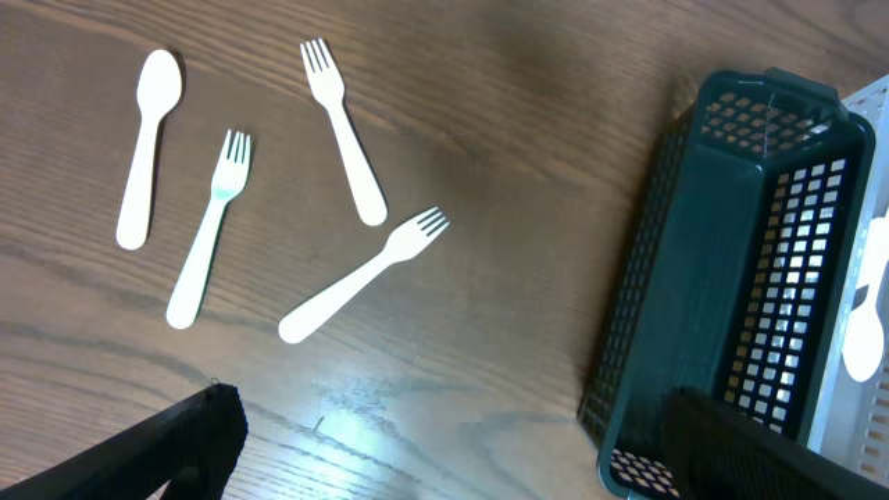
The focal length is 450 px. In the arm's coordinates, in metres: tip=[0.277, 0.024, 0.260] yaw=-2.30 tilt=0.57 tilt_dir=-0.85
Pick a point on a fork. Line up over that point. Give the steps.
Fork: at (411, 236)
Going straight down, the gripper lands at: (420, 329)
Error right in the image: about -0.009 m
Error up in the image: about 0.075 m
Image right, in the arm's axes = (cos(yaw), sin(yaw)) = (cos(-2.30), sin(-2.30)) = (-0.666, -0.746)
Image up, in the arm's axes = (-sin(yaw), cos(yaw)) = (0.746, -0.666)
Move = error right * image right + error up * image up = -0.009 * (-0.666, -0.746) + 0.075 * (0.746, -0.666) = (0.062, -0.043) m
Target = tip + move = (0.277, 0.024) + (0.062, -0.043) = (0.339, -0.019) m
Distance to move = sqrt(0.062^2 + (-0.043)^2) = 0.075 m
Lined up before moving (within 0.02 m)? 0.075 >= 0.02, so no
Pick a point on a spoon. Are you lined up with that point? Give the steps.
Spoon: at (159, 90)
Going straight down, the gripper lands at: (420, 329)
Error right in the image: about -0.217 m
Error up in the image: about 0.191 m
Image right, in the arm's axes = (cos(yaw), sin(yaw)) = (cos(-2.30), sin(-2.30)) = (-0.666, -0.746)
Image up, in the arm's axes = (-sin(yaw), cos(yaw)) = (0.746, -0.666)
Move = error right * image right + error up * image up = -0.217 * (-0.666, -0.746) + 0.191 * (0.746, -0.666) = (0.287, 0.035) m
Target = tip + move = (0.277, 0.024) + (0.287, 0.035) = (0.564, 0.059) m
Distance to move = sqrt(0.287^2 + 0.035^2) = 0.289 m
Lined up (within 0.02 m)? 0.289 >= 0.02, so no
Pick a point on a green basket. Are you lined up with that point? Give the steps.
Green basket: at (724, 317)
Going straight down, the gripper lands at: (420, 329)
Error right in the image: about 0.256 m
Error up in the image: about 0.012 m
Image right, in the arm's axes = (cos(yaw), sin(yaw)) = (cos(-2.30), sin(-2.30)) = (-0.666, -0.746)
Image up, in the arm's axes = (-sin(yaw), cos(yaw)) = (0.746, -0.666)
Move = error right * image right + error up * image up = 0.256 * (-0.666, -0.746) + 0.012 * (0.746, -0.666) = (-0.162, -0.199) m
Target = tip + move = (0.277, 0.024) + (-0.162, -0.199) = (0.115, -0.175) m
Distance to move = sqrt((-0.162)^2 + (-0.199)^2) = 0.257 m
Lined up (within 0.02 m)? 0.257 >= 0.02, so no
